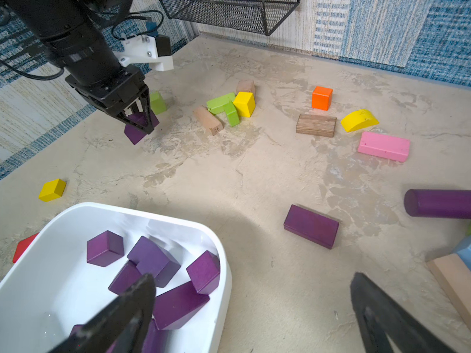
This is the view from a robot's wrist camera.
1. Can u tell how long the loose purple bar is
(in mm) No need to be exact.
~60 mm
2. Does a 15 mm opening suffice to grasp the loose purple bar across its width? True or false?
false
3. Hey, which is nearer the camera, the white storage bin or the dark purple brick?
the white storage bin
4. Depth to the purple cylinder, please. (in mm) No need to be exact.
~212 mm
